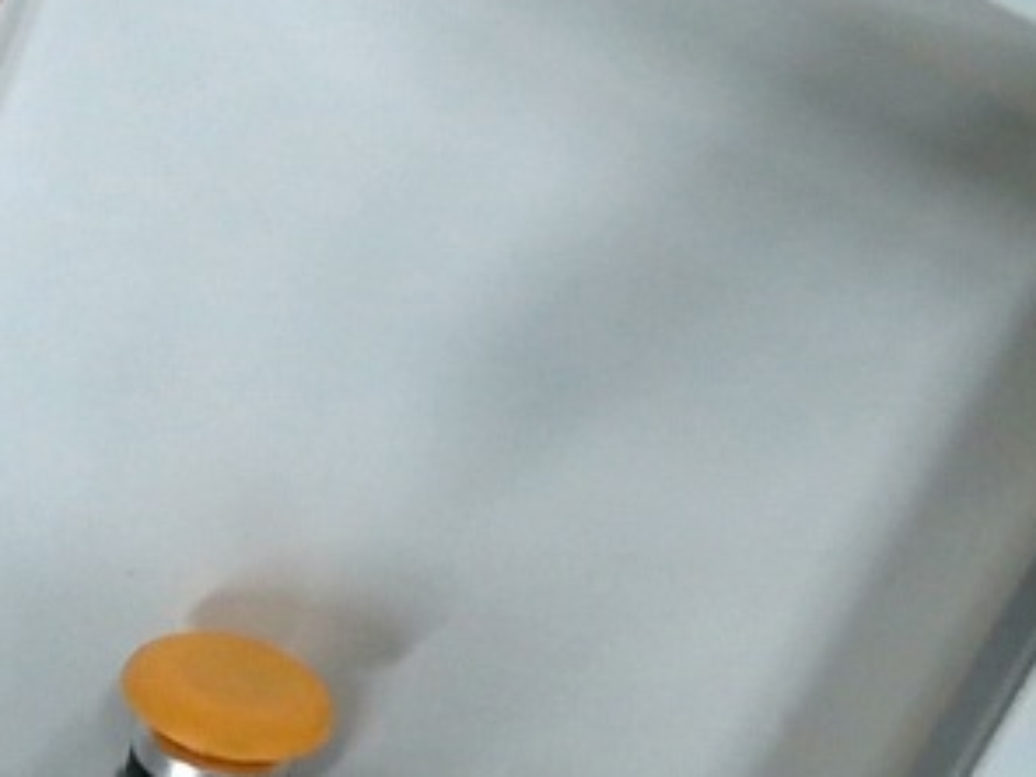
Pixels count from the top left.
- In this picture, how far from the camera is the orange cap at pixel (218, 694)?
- 239 mm.
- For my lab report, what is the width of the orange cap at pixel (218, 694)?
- 36 mm.
